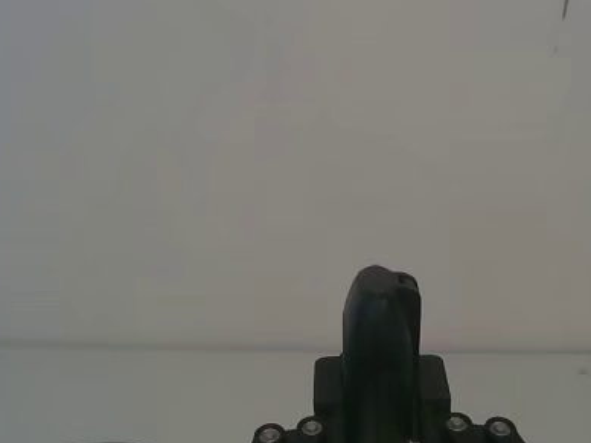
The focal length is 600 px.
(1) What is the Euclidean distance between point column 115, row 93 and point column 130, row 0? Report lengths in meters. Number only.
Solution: 0.090
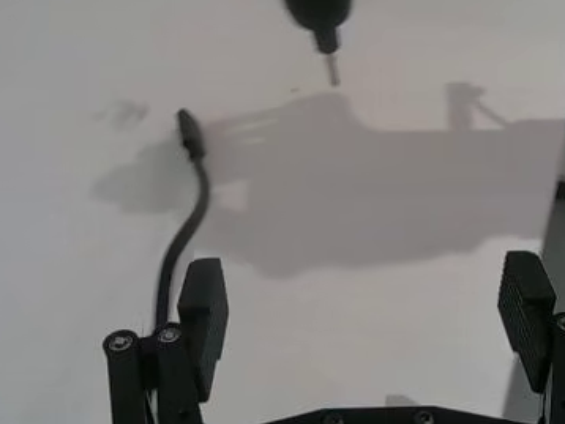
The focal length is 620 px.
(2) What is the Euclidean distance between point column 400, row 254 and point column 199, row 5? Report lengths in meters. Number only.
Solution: 0.221
